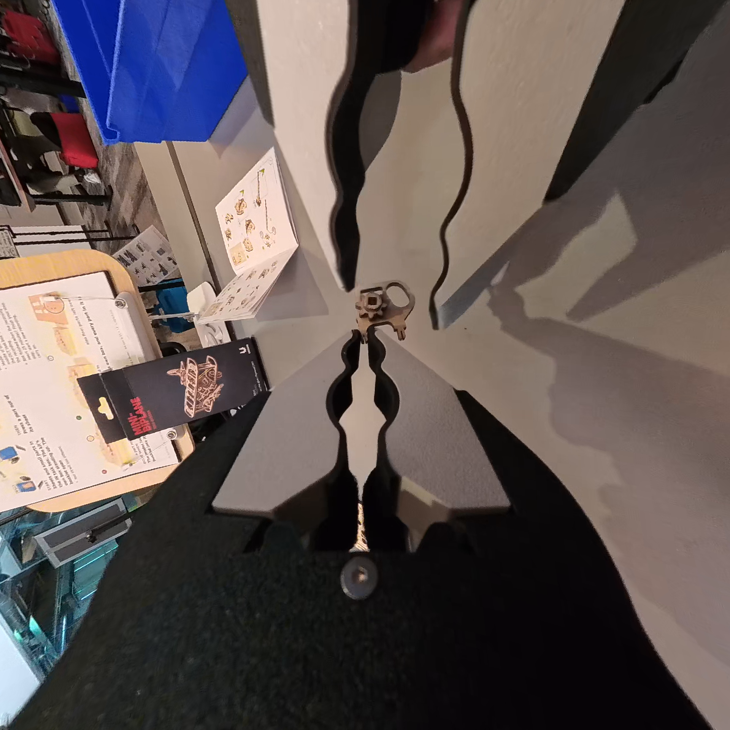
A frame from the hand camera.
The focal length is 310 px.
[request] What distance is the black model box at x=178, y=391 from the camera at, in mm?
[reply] 414 mm
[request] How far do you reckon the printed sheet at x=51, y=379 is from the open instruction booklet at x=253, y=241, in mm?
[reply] 335 mm
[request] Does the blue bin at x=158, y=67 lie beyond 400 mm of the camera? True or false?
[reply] false
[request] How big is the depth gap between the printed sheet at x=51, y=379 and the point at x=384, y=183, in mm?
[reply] 192 mm
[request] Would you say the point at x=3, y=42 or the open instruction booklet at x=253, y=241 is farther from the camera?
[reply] the point at x=3, y=42
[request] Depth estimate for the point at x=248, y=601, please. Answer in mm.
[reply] 47 mm
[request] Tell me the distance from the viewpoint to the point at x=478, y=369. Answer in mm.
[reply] 212 mm
